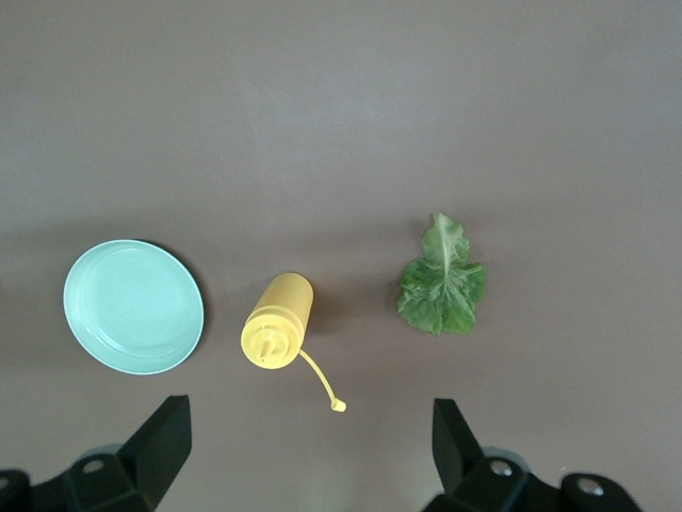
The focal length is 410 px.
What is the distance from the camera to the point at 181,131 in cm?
54.0

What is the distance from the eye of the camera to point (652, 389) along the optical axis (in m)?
0.59

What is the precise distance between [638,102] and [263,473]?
29.27 inches

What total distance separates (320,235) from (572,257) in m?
0.34

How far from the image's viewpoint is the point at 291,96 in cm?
52.4

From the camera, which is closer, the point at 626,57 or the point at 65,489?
the point at 65,489

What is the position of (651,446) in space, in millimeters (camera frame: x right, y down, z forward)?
(463, 284, 615)

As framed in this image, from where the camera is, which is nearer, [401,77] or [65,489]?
[65,489]

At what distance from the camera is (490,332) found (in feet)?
1.92

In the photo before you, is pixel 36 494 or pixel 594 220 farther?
pixel 594 220

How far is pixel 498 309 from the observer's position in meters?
0.58

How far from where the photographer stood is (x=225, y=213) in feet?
1.84

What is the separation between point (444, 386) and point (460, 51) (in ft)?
1.49

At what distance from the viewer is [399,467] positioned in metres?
0.64

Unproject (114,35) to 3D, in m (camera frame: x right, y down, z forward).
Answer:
(-0.290, -0.281, 0.516)

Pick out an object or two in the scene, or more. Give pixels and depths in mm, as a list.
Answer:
- lettuce leaf (441, 283): 554 mm

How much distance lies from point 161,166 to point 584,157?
55.5cm

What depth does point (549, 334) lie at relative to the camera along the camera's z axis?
58.2 centimetres
